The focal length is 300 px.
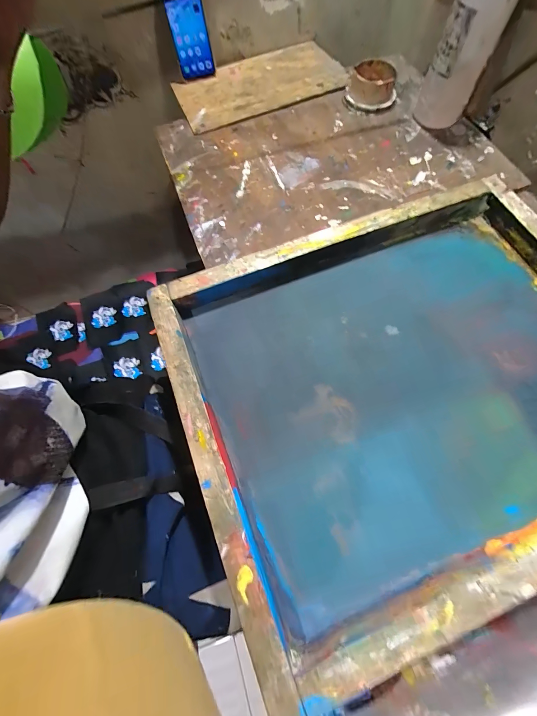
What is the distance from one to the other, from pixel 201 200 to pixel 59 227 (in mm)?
659

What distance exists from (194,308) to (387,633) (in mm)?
408

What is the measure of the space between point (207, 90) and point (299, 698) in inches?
38.06

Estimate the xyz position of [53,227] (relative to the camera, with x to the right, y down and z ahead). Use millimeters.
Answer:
(-642, -392, 894)

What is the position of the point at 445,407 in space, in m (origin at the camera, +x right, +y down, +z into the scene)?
(0.218, 0.060, 0.373)

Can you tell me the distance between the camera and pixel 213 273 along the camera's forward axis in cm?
40.9

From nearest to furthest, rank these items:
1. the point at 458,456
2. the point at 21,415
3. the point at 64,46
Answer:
the point at 21,415 → the point at 458,456 → the point at 64,46

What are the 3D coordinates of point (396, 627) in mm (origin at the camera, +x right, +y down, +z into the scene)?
(114, 239, 276)

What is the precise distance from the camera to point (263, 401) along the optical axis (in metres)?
0.39

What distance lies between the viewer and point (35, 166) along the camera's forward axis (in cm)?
74.0

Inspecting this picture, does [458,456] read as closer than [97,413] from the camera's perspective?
Yes

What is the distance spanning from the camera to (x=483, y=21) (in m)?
0.40

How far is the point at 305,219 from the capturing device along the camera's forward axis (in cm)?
49.1

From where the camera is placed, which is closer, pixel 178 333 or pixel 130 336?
pixel 178 333

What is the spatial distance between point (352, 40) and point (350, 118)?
1.243ft

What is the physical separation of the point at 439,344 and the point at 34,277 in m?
1.22

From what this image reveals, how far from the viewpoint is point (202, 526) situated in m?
0.44

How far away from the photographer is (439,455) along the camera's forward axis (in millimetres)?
357

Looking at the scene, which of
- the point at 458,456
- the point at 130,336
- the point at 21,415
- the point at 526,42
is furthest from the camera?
the point at 130,336

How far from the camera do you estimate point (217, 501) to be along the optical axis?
31.5 cm

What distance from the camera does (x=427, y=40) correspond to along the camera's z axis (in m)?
0.65

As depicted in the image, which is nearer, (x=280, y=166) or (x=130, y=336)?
(x=280, y=166)

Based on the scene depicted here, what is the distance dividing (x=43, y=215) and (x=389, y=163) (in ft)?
3.05
